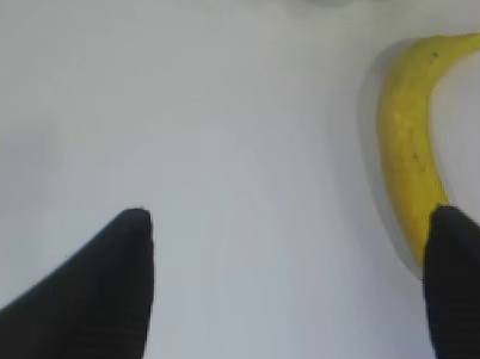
What's the left-right separation from the fingertips to the banana?
(A) left by 0.09m
(B) right by 0.09m
=> (B)
What's the approach distance from the fingertips to the banana?
(A) 0.25m
(B) 0.49m
(C) 0.97m
(D) 0.13m
=> (A)
